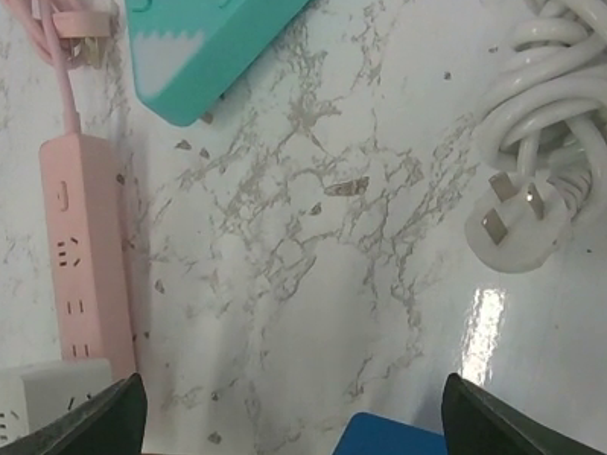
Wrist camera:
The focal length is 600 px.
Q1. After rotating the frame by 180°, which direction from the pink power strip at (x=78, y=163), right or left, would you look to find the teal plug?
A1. left

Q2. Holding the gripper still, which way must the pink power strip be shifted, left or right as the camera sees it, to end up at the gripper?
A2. right

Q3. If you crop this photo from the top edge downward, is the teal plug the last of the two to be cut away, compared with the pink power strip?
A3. no

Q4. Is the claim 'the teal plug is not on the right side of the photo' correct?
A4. yes

